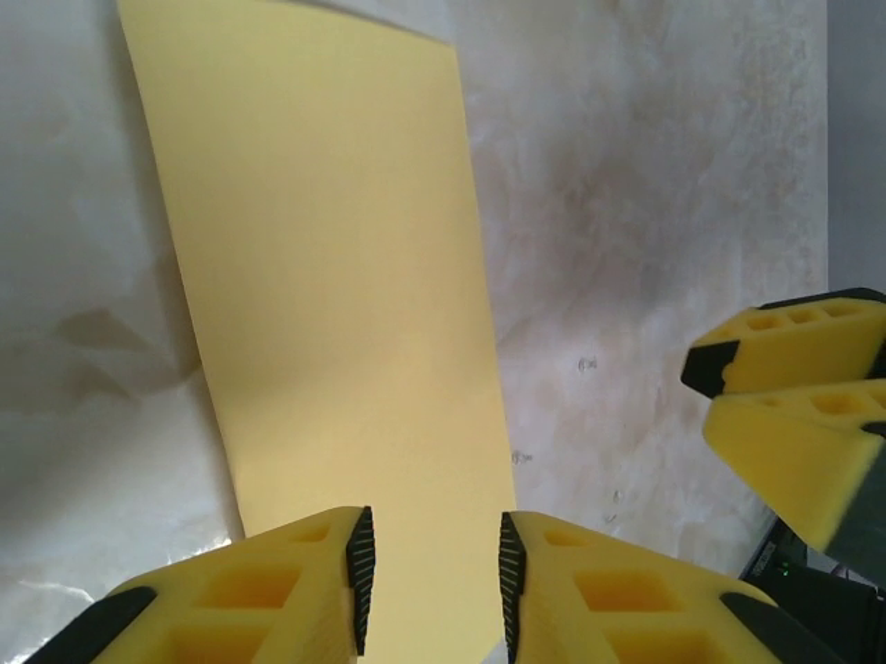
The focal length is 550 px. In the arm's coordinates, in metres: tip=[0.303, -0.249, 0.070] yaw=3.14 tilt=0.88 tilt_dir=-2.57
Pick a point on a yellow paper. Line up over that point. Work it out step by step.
Yellow paper: pixel (309, 139)
Going straight down, the gripper lands at: (278, 472)
Gap right in the picture ≈ 0.007 m
Gap up in the picture ≈ 0.082 m
Picture right, in the arm's axes = (cos(yaw), sin(yaw)) = (cos(3.14), sin(3.14)) = (-1.000, 0.002)
Picture up, in the arm's axes = (-sin(yaw), cos(yaw)) = (-0.002, -1.000)
Move = gap right · picture right + gap up · picture up = 0.007 · (-1.000, 0.002) + 0.082 · (-0.002, -1.000) = (-0.007, -0.082) m
Goal = tip + move = (0.303, -0.249) + (-0.007, -0.082) = (0.296, -0.331) m
Length of the move = √((-0.007)² + (-0.082)²) = 0.082 m
Already lined up (within 0.02 m)? 0.082 ≥ 0.02, so no
